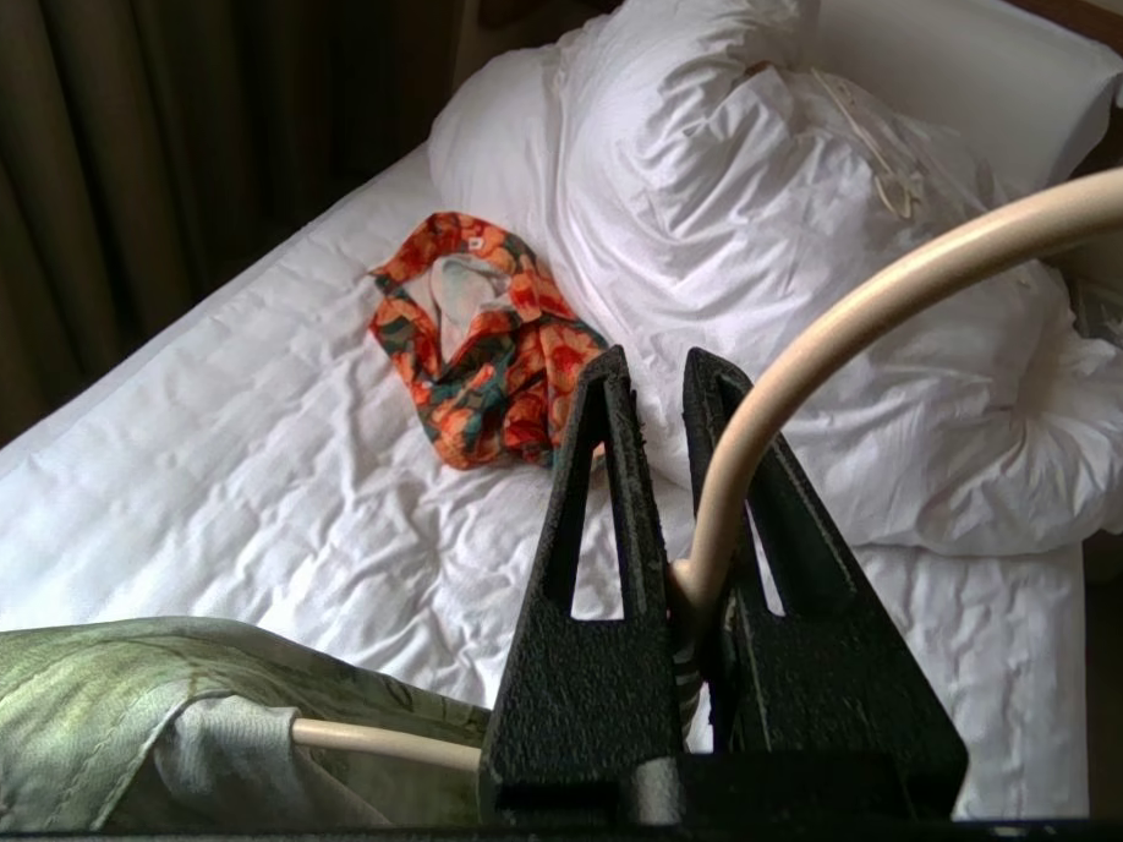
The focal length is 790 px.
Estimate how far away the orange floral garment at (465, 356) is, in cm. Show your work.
Actual size ≈ 22.8 cm
Edge pixels: (411, 398), (557, 285)
Size in pixels = sqrt((557 - 411)^2 + (398 - 285)^2) = 185 px
Depth = focal length * actual size / size in pixels = 790 * 22.8 / 185 = 97.4 cm
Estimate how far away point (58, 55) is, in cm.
132.8
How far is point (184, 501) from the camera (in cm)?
81.1
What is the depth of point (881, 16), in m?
1.127
